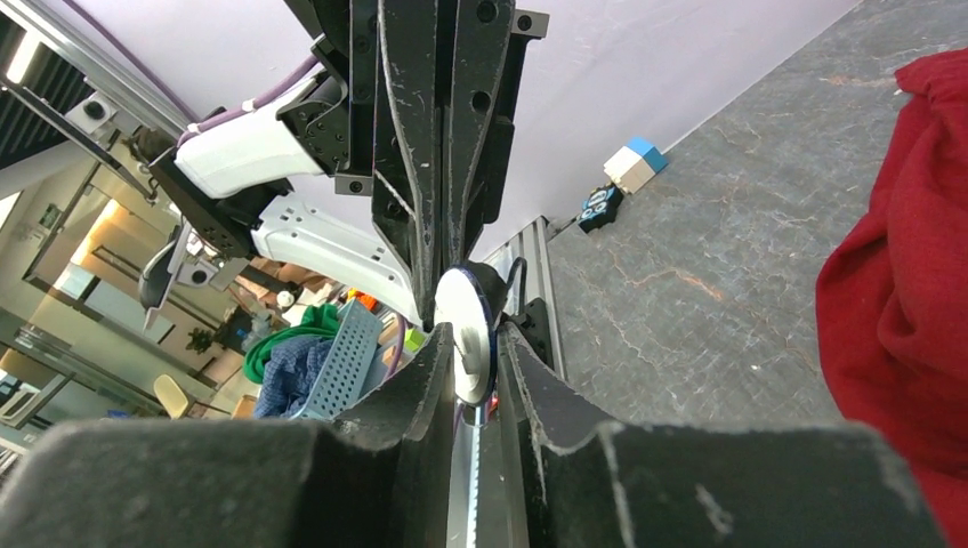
<question>what sideways move puts the gripper in line with the disc? Tell me briefly.</question>
<answer>Close to 0.4 cm left.</answer>
<question>Do we move right or left to line up with the red garment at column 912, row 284? Tell me briefly.</question>
<answer>Right, that's it.</answer>
<question>How far does the TCP still need to travel forward to reach the level of the red garment? Tell me briefly.</question>
<answer>About 6.6 cm, forward only.</answer>
